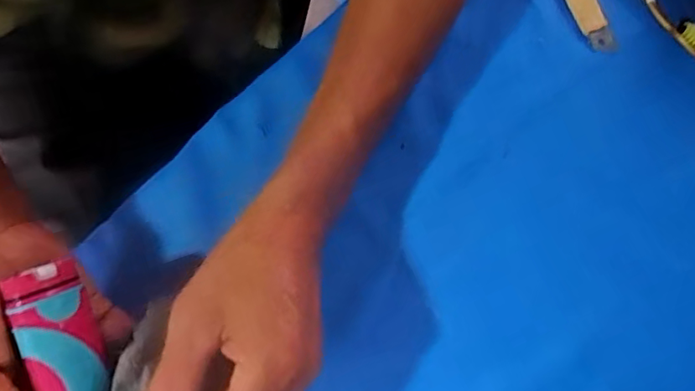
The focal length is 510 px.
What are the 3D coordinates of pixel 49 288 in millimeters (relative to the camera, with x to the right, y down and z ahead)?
(-157, 48, 300)

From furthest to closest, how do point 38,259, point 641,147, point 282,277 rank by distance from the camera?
point 641,147, point 38,259, point 282,277

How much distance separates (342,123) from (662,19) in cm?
24.9

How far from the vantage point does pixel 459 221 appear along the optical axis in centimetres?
35.4

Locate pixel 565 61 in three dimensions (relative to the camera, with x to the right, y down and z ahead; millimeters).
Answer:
(160, -98, 353)

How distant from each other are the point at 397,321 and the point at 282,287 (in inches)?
4.14

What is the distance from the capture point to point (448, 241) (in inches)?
13.80

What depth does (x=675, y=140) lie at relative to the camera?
1.118 ft

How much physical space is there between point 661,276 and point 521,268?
0.101 meters

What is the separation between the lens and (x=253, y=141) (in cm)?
37.4

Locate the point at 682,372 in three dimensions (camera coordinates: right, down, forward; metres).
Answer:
(0.227, 0.120, 0.337)

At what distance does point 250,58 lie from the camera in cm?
46.2

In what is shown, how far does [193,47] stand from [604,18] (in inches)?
13.21

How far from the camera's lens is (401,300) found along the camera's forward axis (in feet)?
1.146

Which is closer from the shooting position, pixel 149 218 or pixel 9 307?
pixel 9 307

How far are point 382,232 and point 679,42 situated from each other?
0.252 metres

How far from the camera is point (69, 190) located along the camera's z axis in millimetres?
407

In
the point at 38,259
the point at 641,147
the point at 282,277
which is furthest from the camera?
the point at 641,147

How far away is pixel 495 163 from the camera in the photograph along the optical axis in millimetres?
354

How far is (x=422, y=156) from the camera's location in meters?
0.357

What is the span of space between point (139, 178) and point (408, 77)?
0.784 ft

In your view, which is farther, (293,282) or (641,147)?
(641,147)

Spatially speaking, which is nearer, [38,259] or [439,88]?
[38,259]
